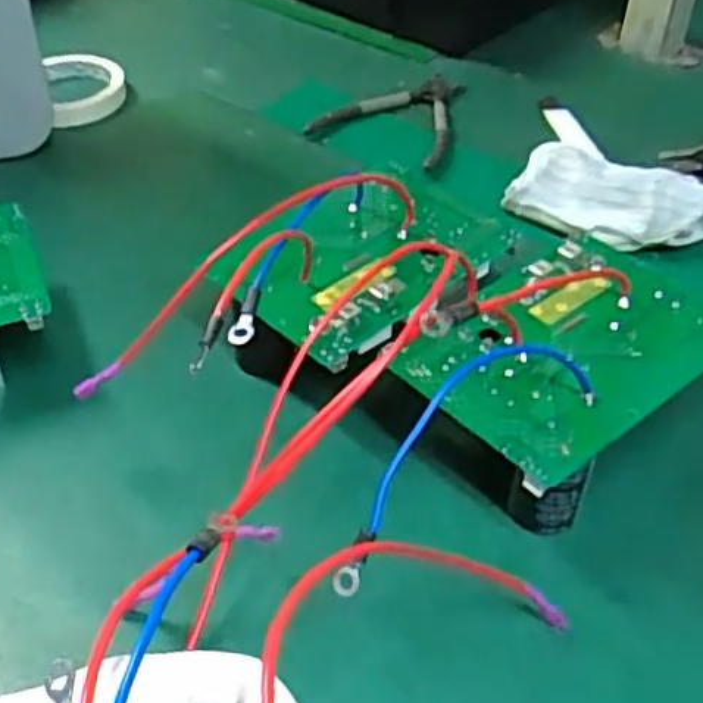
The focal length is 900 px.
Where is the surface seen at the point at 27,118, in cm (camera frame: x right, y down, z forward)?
(-25.1, -18.0, 68.5)

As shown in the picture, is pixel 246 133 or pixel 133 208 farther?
pixel 246 133

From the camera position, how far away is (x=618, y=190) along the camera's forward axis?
1.982 feet

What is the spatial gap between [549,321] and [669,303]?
0.063 m

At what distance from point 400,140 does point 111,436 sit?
34.4cm

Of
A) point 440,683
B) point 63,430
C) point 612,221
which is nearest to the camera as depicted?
point 440,683

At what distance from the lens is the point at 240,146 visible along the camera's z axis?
2.238 feet

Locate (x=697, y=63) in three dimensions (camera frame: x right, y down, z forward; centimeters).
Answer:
(28.9, -24.1, 80.3)

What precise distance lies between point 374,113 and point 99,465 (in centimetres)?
39.1

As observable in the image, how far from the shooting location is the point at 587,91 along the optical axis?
0.772 m

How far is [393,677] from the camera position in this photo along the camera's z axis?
1.263 ft

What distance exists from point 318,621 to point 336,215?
0.783ft

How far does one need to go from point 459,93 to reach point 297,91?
131mm

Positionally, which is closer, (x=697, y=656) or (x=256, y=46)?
(x=697, y=656)

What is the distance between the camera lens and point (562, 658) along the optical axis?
1.300ft

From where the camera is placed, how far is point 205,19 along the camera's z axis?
865 millimetres

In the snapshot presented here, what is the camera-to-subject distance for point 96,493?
0.446 meters

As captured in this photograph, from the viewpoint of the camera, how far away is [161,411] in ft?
1.588

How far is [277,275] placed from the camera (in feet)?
1.591

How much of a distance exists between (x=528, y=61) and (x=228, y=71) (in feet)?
0.847

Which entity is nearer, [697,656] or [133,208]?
[697,656]

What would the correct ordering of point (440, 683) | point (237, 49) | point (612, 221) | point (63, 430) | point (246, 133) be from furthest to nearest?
1. point (237, 49)
2. point (246, 133)
3. point (612, 221)
4. point (63, 430)
5. point (440, 683)

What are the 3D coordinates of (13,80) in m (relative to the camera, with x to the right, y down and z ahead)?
(-0.252, -0.202, 0.660)
